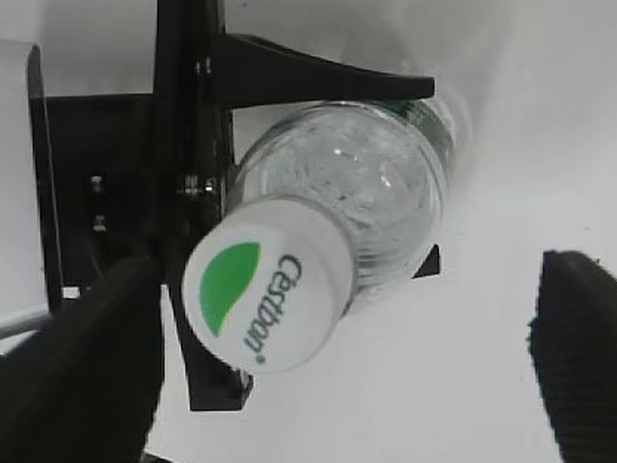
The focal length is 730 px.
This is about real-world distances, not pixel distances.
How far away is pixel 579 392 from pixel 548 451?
0.248 m

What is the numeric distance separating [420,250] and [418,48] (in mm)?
112

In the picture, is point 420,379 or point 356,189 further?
point 420,379

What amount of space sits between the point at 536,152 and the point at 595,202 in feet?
0.102

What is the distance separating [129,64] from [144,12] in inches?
0.98

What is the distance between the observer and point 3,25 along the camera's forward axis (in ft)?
1.135

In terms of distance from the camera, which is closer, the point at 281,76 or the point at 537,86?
the point at 281,76

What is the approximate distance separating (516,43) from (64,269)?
18.4 centimetres

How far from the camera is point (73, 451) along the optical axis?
3.63 inches

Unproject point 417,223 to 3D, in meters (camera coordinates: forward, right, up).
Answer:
(0.211, 0.032, 0.002)

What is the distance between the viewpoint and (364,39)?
0.296 metres

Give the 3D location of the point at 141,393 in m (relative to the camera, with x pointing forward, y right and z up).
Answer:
(0.115, -0.025, -0.024)

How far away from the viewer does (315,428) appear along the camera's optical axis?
0.361 m

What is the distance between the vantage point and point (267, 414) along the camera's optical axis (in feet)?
1.205

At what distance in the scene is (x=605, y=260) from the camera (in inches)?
11.59

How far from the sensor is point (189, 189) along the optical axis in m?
0.227

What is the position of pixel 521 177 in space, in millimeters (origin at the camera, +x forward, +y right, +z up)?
(294, 87, 22)

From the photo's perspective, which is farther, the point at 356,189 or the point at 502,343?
the point at 502,343

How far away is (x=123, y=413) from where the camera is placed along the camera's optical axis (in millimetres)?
109

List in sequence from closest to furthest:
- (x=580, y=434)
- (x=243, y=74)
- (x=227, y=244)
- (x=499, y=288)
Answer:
1. (x=580, y=434)
2. (x=227, y=244)
3. (x=243, y=74)
4. (x=499, y=288)

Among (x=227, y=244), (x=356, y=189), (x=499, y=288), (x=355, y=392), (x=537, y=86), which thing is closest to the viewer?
(x=227, y=244)

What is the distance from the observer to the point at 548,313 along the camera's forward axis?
4.45 inches

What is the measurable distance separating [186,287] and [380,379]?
215 mm
